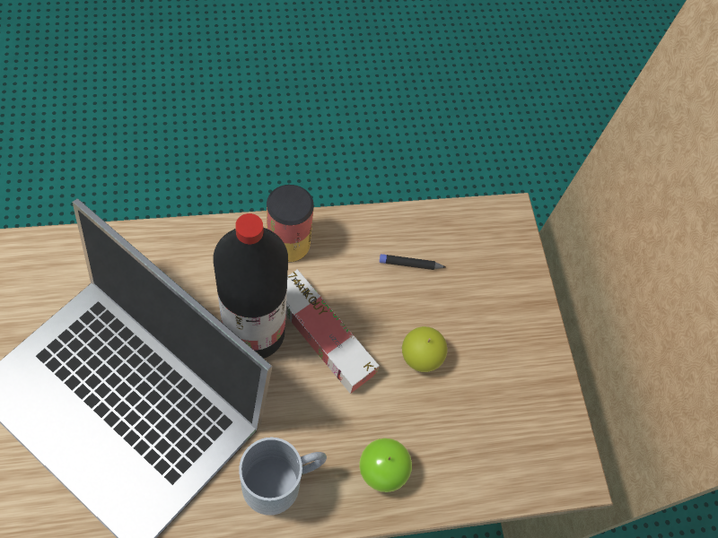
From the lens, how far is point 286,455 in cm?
100.7

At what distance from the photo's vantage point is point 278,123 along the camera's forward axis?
7.409ft

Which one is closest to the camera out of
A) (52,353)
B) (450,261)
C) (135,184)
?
(52,353)

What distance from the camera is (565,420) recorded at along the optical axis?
43.98 inches

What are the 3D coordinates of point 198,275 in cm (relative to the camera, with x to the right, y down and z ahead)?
(-23.7, 1.0, 115.9)

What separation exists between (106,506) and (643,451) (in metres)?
0.74

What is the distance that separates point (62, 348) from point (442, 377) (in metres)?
0.53

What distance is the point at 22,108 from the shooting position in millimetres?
2191

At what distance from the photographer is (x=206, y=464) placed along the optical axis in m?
1.03

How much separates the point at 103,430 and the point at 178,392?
0.350 ft

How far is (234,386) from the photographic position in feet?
3.27

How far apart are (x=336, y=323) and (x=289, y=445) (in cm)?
21.3

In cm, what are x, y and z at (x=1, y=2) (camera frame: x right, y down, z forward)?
(-107.5, -80.2, 235.2)

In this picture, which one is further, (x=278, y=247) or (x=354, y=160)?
(x=354, y=160)

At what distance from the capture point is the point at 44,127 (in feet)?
7.12

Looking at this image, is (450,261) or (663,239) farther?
(450,261)

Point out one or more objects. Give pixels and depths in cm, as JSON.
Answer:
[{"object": "box", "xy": [328, 334], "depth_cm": 109.9}, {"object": "can", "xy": [291, 219], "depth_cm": 107.7}, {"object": "mug", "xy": [274, 474], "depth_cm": 103.8}, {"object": "laptop", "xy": [132, 389], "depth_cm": 106.1}]

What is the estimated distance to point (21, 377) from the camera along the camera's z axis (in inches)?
41.46
